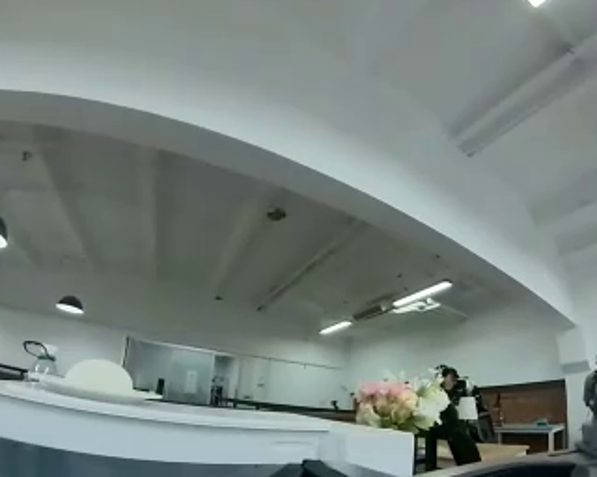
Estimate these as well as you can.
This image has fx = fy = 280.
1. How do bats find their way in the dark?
Most bats use echolocation, making calls and listening for the echoes.
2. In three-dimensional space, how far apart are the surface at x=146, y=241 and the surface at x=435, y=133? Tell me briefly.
~4.14 m
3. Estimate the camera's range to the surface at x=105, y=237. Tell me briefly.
Roughly 4.07 m from the viewpoint.
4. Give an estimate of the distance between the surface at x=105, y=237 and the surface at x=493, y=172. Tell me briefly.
Close to 5.35 m.
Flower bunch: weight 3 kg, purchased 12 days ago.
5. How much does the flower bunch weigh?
3 kg
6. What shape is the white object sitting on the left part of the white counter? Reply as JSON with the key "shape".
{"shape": "dome"}
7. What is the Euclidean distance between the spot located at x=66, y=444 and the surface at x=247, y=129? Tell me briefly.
~1.52 m
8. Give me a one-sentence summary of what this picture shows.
A tilted, low view of a large white room with an arched ceiling beam, lit ceiling lights, a white counter with a dome-shaped object, and a bunch of pink and white flowers.
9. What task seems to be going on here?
No clear task is visible; the camera is just looking up across a room past a white counter.
